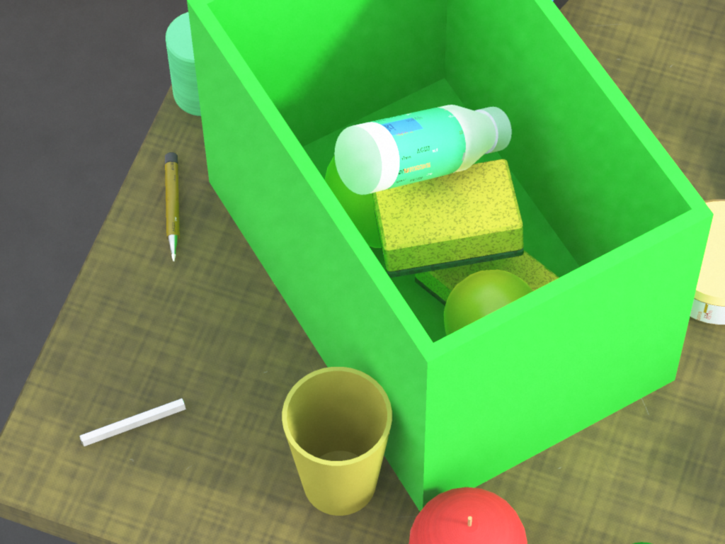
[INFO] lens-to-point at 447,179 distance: 5.1 feet
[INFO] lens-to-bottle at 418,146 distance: 5.0 feet
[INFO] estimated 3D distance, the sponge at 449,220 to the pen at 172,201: 0.8 feet
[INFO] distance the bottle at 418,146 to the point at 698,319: 0.8 feet
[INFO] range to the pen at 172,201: 5.5 feet
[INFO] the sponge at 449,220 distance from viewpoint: 5.1 feet
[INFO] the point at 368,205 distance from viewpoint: 5.2 feet
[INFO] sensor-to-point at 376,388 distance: 4.9 feet
